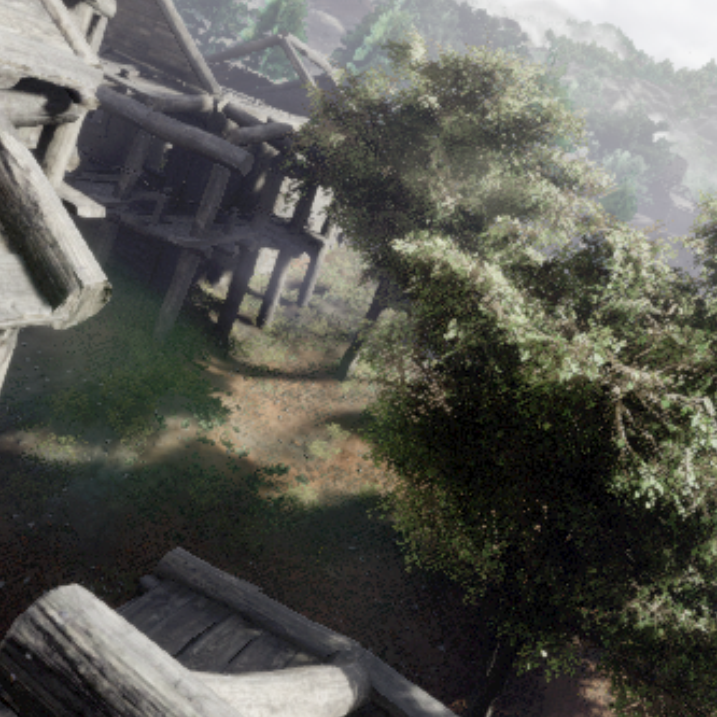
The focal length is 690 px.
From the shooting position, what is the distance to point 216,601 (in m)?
8.32

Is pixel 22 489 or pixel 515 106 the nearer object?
pixel 22 489

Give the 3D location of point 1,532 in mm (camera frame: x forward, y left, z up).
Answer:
(12258, 5694, -2619)

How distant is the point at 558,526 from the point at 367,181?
8691 mm

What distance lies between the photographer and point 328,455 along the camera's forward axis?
54.0 feet

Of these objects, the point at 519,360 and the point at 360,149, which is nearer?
the point at 519,360

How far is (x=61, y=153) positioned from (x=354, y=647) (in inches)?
269

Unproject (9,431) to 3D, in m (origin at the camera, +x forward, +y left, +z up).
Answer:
(13.85, 6.46, -1.19)

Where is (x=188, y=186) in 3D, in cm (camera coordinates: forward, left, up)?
(1857, 461, 481)

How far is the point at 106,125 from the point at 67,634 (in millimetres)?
19235

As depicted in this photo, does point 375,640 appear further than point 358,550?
No

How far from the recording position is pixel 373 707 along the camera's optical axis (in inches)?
300

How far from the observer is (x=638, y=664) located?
7845 millimetres

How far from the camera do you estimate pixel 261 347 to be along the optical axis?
20.2 m

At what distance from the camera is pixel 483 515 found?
8.99 metres

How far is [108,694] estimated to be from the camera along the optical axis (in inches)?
111

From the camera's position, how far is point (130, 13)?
18.9 meters

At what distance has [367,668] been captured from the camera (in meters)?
7.74

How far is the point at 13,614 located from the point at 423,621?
20.9ft

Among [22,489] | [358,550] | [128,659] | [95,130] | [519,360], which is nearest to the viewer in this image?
[128,659]

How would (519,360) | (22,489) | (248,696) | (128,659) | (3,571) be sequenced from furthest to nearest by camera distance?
(22,489), (3,571), (519,360), (248,696), (128,659)

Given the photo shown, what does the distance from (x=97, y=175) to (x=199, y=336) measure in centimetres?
512

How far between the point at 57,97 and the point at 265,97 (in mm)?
26438
